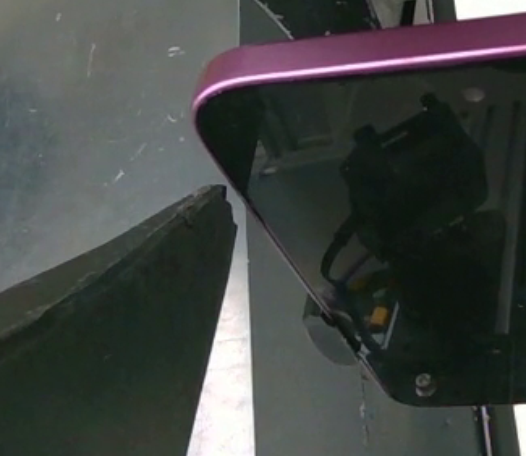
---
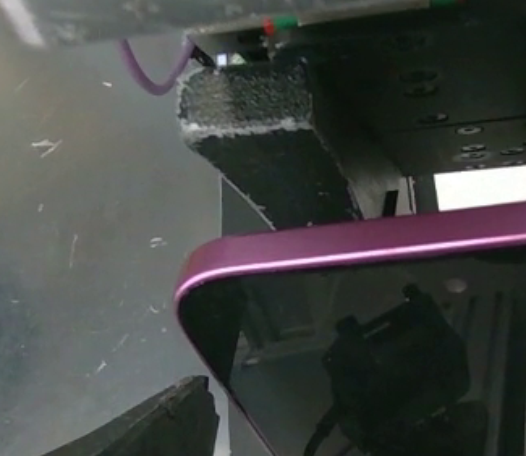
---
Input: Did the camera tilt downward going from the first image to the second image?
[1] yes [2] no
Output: 2
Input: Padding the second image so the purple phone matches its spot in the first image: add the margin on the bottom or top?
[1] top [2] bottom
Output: 2
